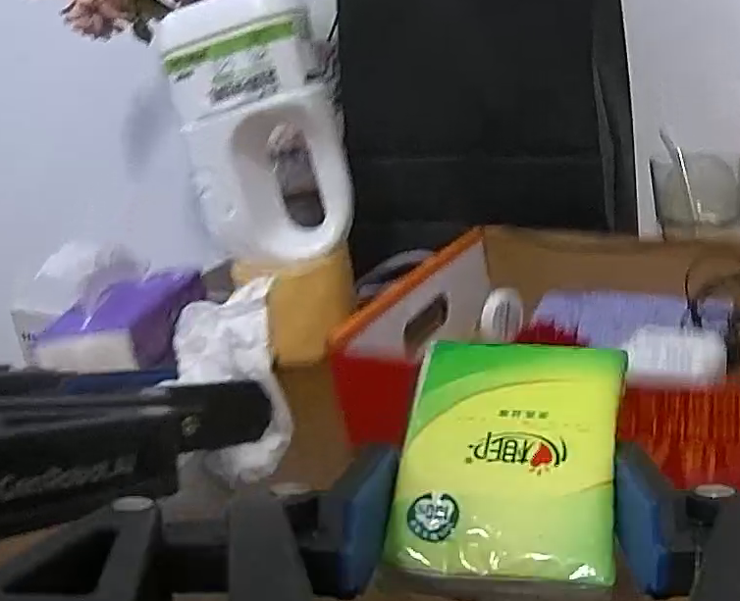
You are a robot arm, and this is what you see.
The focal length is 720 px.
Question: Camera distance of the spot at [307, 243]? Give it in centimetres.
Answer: about 55.9 centimetres

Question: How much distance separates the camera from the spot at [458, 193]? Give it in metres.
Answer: about 0.643 metres

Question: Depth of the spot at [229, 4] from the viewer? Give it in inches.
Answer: about 19.5 inches

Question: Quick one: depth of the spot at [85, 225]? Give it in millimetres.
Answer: about 1171 millimetres

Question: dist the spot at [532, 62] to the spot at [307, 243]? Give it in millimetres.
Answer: about 232 millimetres

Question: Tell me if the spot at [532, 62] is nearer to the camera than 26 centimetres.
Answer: no

